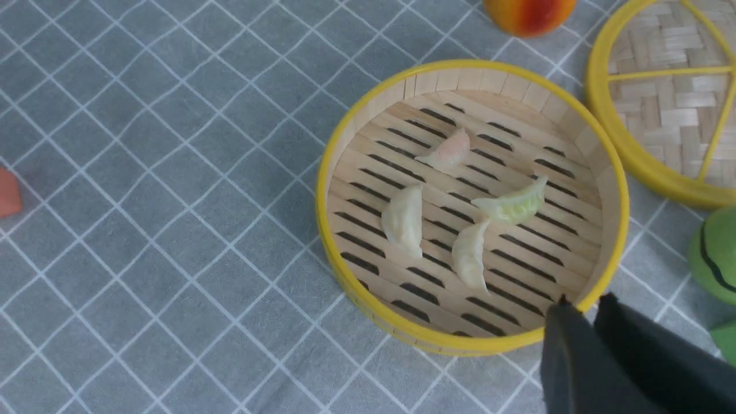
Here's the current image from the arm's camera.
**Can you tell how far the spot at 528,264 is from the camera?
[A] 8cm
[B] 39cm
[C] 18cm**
B

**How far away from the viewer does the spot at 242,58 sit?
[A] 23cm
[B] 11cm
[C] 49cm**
C

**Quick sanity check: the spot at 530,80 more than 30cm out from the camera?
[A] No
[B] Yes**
B

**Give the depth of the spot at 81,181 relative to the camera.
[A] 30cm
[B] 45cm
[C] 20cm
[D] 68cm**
B

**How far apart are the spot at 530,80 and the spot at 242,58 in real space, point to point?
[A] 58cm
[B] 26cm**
B

